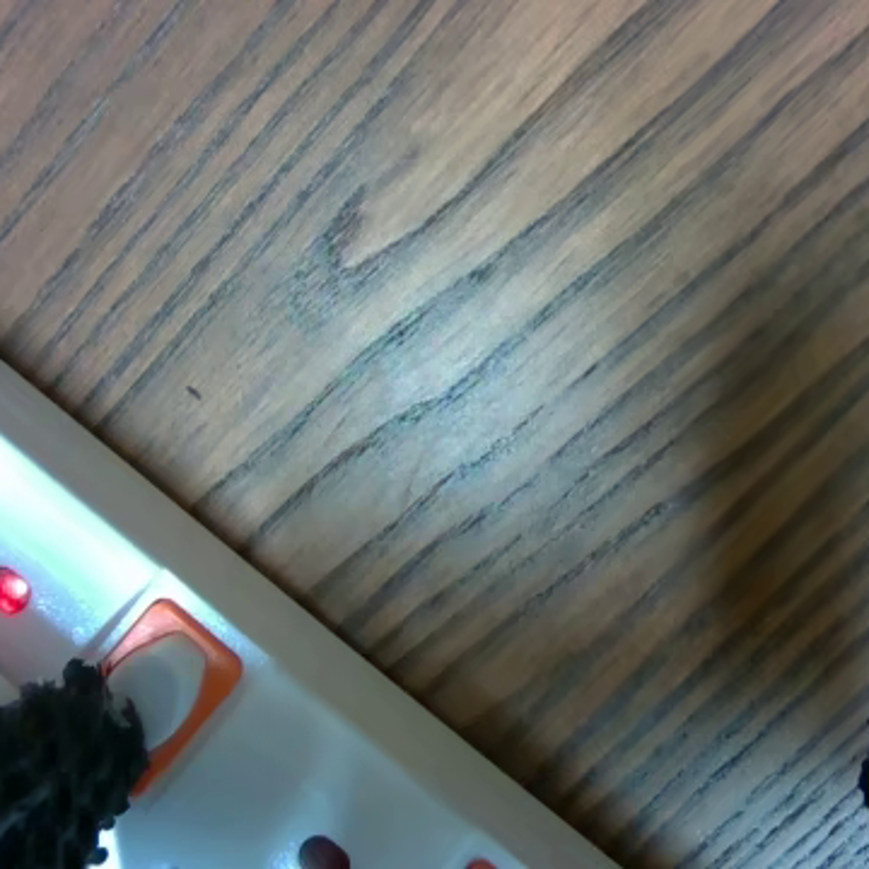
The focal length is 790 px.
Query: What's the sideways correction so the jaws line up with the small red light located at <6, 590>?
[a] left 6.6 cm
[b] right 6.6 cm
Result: [a]
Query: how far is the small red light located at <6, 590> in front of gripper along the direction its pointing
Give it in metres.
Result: 0.012 m.
